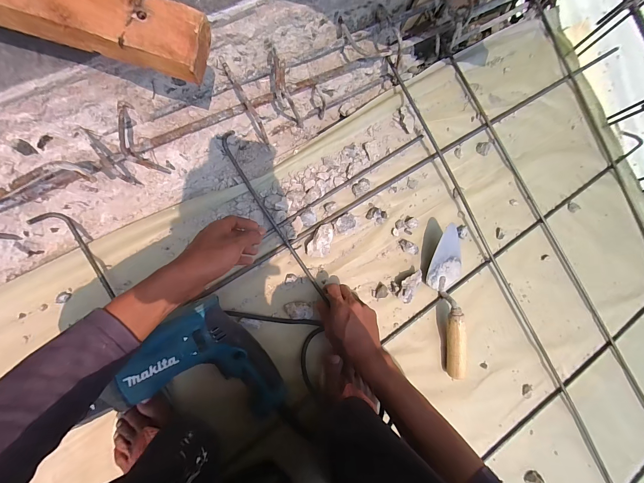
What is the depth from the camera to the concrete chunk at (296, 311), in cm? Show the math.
Opposite edges: (283, 309), (313, 310)
Physical size parallel to the image plane: about 5.1 cm
Size in the image = sqrt((313 - 283)^2 + (310 - 309)^2) = 30 px
Focal length: about 280 px
Distance = focal length * physical size / size in the image = 280 * 5.1 / 30 = 47.6 cm
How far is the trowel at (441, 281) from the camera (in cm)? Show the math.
Opposite edges: (446, 228), (456, 379)
Physical size parallel to the image plane: about 27.5 cm
Size in the image = sqrt((456 - 446)^2 + (379 - 228)^2) = 151 px
Distance = focal length * physical size / size in the image = 280 * 27.5 / 151 = 51.0 cm
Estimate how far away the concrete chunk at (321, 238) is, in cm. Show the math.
Opposite edges: (325, 224), (316, 257)
Physical size parallel to the image plane: about 6.0 cm
Size in the image = sqrt((325 - 316)^2 + (257 - 224)^2) = 34 px
Distance = focal length * physical size / size in the image = 280 * 6.0 / 34 = 49.4 cm
